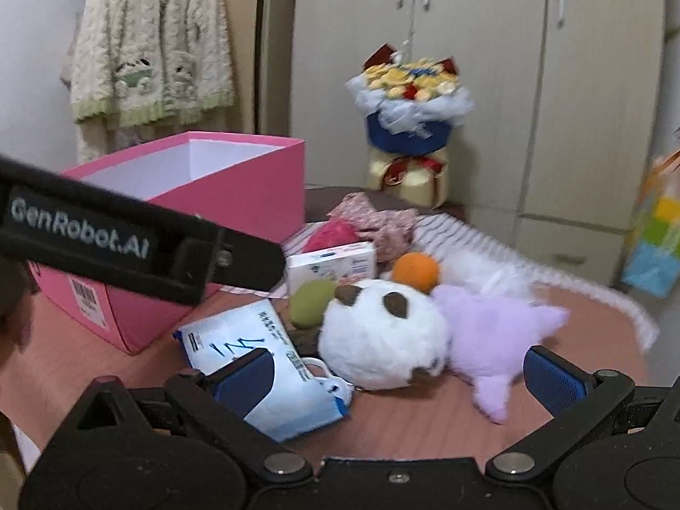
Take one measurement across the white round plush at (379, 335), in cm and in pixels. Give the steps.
True size ≈ 8.3 cm
Edge pixels: (320, 329), (449, 343)
Apparent size = sqrt((449 - 320)^2 + (343 - 329)^2) = 130 px
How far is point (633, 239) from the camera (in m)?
0.717
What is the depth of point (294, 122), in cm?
108.6
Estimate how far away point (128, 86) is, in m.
0.804
